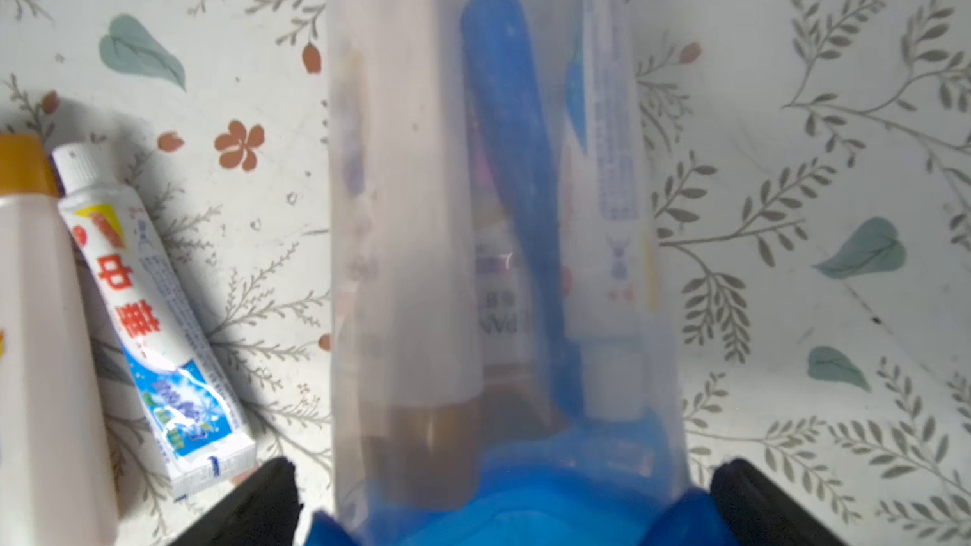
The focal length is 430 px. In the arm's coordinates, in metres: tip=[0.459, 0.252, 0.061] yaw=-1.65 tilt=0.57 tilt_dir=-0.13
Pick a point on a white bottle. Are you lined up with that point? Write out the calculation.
White bottle: pixel (3, 346)
Going straight down, the gripper lands at: (508, 417)
Gap right in the image ~ -0.137 m
Gap up in the image ~ 0.023 m
Image right, in the arm's axes = (cos(yaw), sin(yaw)) = (cos(-1.65), sin(-1.65)) = (-0.079, -0.997)
Image up, in the arm's axes = (-sin(yaw), cos(yaw)) = (0.997, -0.079)
Move = gap right * image right + gap up * image up = -0.137 * (-0.079, -0.997) + 0.023 * (0.997, -0.079) = (0.034, 0.135) m
New position = tip + move = (0.459, 0.252) + (0.034, 0.135) = (0.493, 0.387) m
Distance to move = sqrt(0.034**2 + 0.135**2) = 0.139 m
Lined up (within 0.02 m)? 0.139 >= 0.02, so no
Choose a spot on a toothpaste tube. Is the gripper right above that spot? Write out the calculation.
Toothpaste tube: pixel (195, 415)
Going straight down, the gripper lands at: (508, 417)
Gap right in the image ~ -0.095 m
Gap up in the image ~ 0.002 m
Image right, in the arm's axes = (cos(yaw), sin(yaw)) = (cos(-1.65), sin(-1.65)) = (-0.079, -0.997)
Image up, in the arm's axes = (-sin(yaw), cos(yaw)) = (0.997, -0.079)
Move = gap right * image right + gap up * image up = -0.095 * (-0.079, -0.997) + 0.002 * (0.997, -0.079) = (0.009, 0.095) m
New position = tip + move = (0.459, 0.252) + (0.009, 0.095) = (0.468, 0.347) m
Distance to move = sqrt(0.009**2 + 0.095**2) = 0.095 m
Lined up (within 0.02 m)? 0.095 >= 0.02, so no
